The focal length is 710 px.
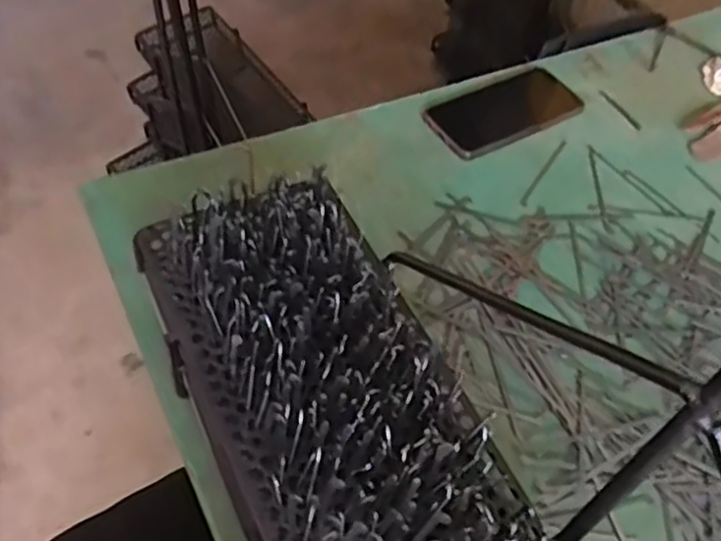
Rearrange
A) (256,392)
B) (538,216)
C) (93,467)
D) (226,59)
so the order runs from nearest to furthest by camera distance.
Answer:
(256,392) → (538,216) → (93,467) → (226,59)

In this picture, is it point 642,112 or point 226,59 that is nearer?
point 642,112

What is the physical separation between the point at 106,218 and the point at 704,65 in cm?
67.7

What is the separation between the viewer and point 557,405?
1.727ft

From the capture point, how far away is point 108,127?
1.573m

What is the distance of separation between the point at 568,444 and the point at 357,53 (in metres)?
1.543

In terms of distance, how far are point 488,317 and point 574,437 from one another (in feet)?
0.370

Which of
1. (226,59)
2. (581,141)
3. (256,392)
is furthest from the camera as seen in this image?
(226,59)

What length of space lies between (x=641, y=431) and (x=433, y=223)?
0.242 m

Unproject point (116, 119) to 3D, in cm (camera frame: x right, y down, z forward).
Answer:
(-53.6, -33.2, 155.8)

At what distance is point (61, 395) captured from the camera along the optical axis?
3.935 ft

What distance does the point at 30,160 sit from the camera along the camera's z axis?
156.9cm

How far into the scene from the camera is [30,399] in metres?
1.191

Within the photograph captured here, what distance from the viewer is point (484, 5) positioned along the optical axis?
65.75 inches

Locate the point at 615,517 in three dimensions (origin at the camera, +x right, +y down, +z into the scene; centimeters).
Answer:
(16.9, 16.4, 46.9)

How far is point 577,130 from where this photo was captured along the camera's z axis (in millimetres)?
729

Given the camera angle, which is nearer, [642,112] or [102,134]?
[642,112]

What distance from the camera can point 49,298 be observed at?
4.672ft

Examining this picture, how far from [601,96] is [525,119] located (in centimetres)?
10.9

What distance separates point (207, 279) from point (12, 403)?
0.939 metres

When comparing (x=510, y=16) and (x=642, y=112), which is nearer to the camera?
(x=642, y=112)

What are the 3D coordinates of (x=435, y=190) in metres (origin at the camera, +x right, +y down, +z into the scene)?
(0.070, -0.075, 0.662)

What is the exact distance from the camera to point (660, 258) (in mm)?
642
